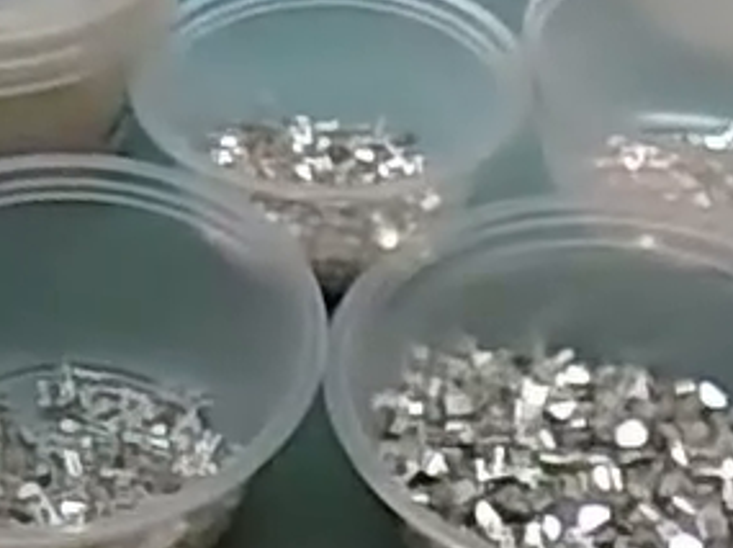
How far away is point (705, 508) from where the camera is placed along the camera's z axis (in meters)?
0.391

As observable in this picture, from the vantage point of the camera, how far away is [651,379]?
0.445m

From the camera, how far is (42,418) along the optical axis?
44.8cm

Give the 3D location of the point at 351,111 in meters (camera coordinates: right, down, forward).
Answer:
(-0.005, -0.053, 0.536)

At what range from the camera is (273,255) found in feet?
1.333

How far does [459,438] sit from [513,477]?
1.8cm

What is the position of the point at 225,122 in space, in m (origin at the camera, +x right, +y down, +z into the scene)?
(-0.046, -0.049, 0.526)

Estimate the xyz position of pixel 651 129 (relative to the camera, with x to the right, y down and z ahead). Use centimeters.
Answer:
(9.4, -4.7, 55.7)

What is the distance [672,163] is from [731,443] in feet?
0.479

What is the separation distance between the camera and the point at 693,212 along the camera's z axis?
0.528 metres

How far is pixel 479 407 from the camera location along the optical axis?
0.409 m

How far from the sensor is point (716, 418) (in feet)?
1.415

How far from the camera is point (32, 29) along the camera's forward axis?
48.2 cm

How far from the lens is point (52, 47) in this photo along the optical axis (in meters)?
0.485
